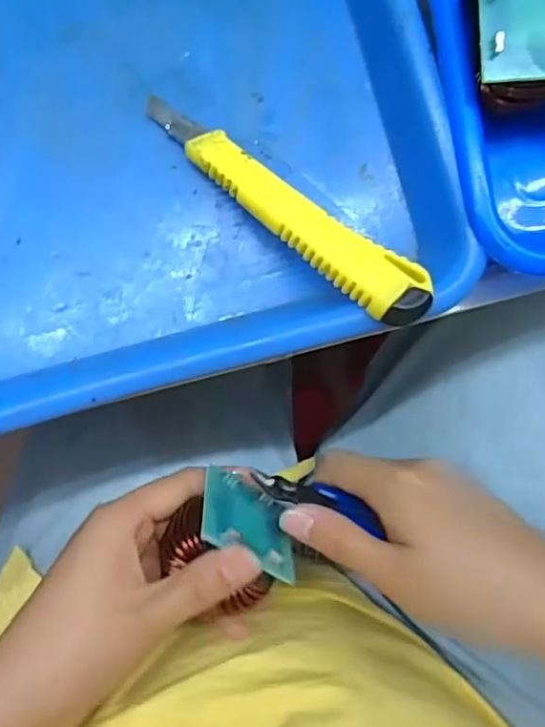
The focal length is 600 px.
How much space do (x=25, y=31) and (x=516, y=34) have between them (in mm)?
193

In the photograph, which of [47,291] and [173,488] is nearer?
[47,291]

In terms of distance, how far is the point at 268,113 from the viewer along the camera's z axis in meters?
0.248

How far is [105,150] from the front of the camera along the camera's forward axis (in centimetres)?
24.2

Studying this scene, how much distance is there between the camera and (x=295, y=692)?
25.7 centimetres

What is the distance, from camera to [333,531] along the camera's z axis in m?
0.253

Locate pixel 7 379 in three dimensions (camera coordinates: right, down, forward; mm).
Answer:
(-105, 6, 235)

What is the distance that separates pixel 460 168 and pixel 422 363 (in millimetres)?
165

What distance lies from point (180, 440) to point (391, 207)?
193 mm

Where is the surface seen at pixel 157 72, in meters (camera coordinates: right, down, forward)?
(-0.048, -0.123, 0.244)

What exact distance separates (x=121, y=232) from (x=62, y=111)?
0.056 meters

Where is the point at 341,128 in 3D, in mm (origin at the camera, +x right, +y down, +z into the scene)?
(29, -101, 250)

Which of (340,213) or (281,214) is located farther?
(340,213)

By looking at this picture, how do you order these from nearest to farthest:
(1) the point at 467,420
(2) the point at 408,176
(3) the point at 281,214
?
(3) the point at 281,214 < (2) the point at 408,176 < (1) the point at 467,420

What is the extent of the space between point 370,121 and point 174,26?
9.3cm

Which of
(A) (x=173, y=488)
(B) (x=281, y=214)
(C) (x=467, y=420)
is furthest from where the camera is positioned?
(C) (x=467, y=420)

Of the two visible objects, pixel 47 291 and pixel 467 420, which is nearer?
pixel 47 291

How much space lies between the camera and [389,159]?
24.9 cm

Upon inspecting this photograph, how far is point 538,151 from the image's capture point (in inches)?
9.92

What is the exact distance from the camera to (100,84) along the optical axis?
0.241 m

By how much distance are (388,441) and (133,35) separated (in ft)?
0.897

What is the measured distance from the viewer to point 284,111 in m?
0.249

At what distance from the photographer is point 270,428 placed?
0.405 meters
